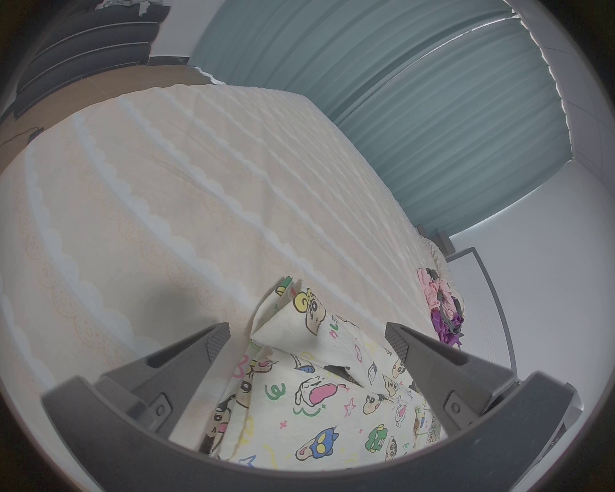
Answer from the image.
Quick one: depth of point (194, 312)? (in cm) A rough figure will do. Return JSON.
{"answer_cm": 11}
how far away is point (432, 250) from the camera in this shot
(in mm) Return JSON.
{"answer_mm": 1280}
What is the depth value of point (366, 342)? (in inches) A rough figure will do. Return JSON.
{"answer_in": 9}
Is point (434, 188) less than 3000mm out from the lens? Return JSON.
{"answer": true}
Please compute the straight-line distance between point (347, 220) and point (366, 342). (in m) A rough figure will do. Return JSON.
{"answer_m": 0.24}
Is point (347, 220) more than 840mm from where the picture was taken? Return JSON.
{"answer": false}
